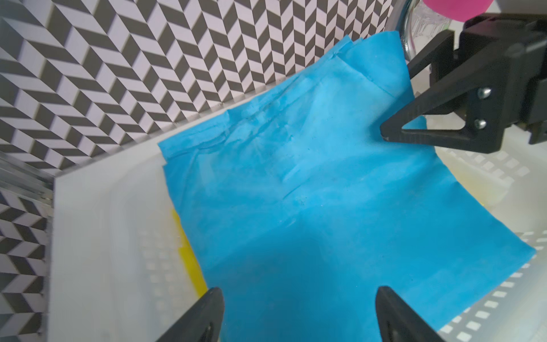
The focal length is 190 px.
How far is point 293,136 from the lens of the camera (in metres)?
0.216

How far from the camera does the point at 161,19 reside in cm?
25.3

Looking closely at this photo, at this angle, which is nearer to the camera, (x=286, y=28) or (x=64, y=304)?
(x=64, y=304)

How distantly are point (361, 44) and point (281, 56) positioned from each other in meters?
0.225

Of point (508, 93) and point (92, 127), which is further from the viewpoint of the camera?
point (92, 127)

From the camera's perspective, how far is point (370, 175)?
0.188 metres

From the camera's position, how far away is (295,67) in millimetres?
408

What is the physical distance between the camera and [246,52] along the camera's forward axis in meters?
0.333

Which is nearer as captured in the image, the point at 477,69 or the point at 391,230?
the point at 477,69

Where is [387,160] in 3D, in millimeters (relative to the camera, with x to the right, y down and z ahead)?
(101, -15, 184)

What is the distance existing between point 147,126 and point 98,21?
0.146 m

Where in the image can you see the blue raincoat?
(295,207)

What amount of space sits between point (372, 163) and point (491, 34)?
10.9 centimetres

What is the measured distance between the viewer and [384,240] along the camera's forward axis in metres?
0.174

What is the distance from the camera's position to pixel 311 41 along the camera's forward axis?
0.386 m

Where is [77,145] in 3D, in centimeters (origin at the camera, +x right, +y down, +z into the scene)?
(-32.9, -4.8, 30.7)

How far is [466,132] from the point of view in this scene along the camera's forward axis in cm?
13.9

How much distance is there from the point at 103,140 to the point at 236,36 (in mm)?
275
